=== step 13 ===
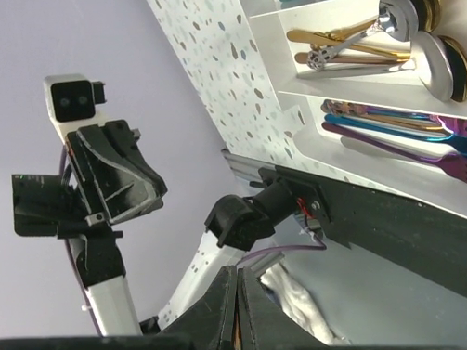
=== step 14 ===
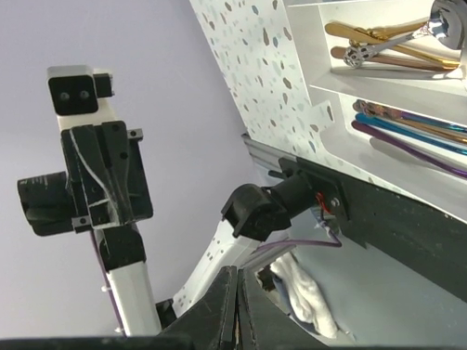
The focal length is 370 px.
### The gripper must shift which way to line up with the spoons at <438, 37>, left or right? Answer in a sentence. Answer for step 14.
It's right for the spoons at <438, 37>.

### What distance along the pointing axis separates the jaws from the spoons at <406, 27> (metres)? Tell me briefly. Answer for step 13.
The spoons at <406, 27>: 0.151 metres.

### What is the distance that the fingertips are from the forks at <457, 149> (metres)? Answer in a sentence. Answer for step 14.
It's 0.223 metres.

